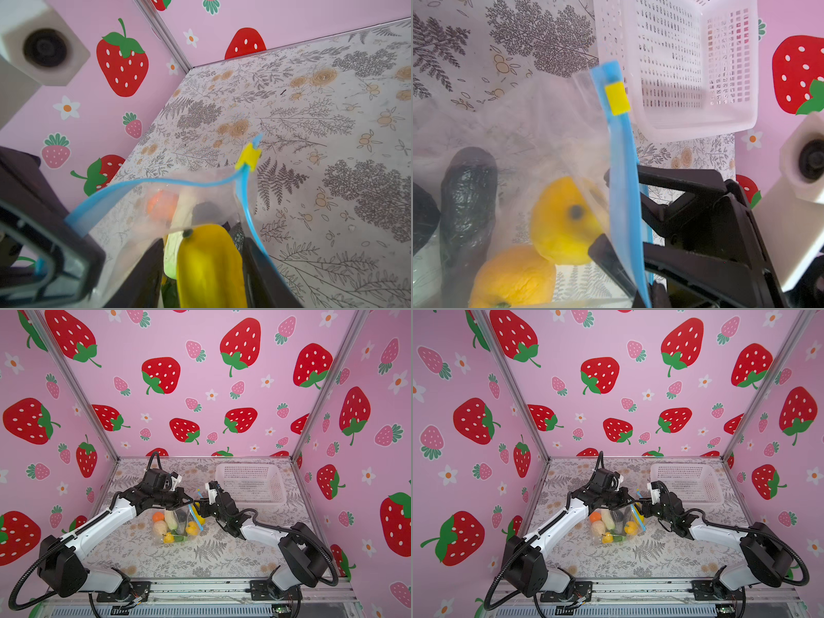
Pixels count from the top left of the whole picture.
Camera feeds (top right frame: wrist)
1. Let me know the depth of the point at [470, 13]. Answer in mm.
236 mm
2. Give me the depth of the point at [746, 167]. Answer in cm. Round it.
66 cm
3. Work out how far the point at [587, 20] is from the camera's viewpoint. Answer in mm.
312 mm
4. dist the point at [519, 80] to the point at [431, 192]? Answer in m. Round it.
0.12 m
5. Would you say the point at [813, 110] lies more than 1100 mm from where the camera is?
no
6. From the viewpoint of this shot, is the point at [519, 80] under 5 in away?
no
